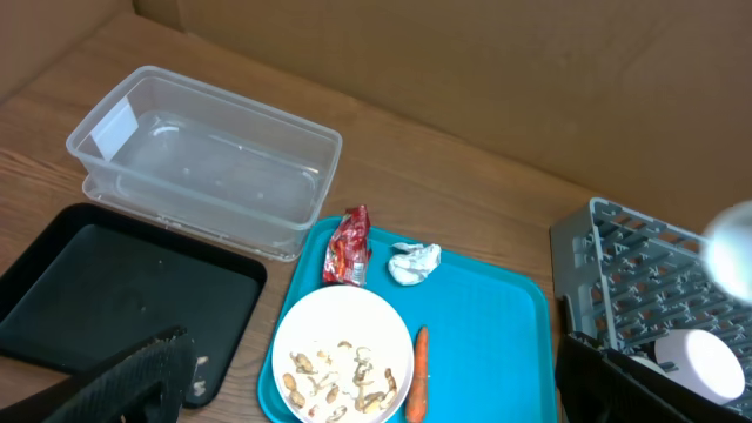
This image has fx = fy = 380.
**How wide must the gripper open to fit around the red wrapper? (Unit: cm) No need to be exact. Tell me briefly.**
That'd be about 6 cm.

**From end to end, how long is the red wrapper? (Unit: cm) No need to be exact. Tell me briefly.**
About 11 cm.

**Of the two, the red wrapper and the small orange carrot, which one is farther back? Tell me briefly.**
The red wrapper is the farther one.

